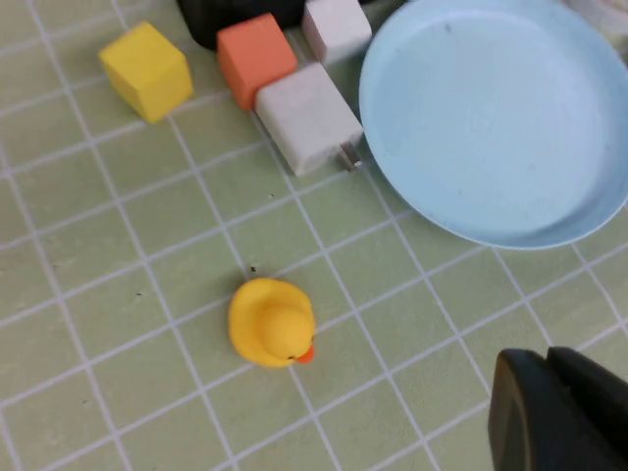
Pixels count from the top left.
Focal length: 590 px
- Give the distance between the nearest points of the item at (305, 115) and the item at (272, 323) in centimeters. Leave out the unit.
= 7.0
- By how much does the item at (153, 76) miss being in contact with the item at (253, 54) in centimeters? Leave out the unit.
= 1.9
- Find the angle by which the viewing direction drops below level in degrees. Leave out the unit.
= 70
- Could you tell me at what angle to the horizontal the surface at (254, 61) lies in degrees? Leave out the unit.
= 7
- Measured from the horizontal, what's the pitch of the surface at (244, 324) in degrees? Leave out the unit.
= 40
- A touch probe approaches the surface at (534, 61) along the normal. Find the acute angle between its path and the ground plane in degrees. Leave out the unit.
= 89
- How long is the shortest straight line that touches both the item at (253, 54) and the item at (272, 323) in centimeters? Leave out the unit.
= 11.1
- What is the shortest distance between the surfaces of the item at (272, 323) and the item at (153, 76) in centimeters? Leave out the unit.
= 11.8
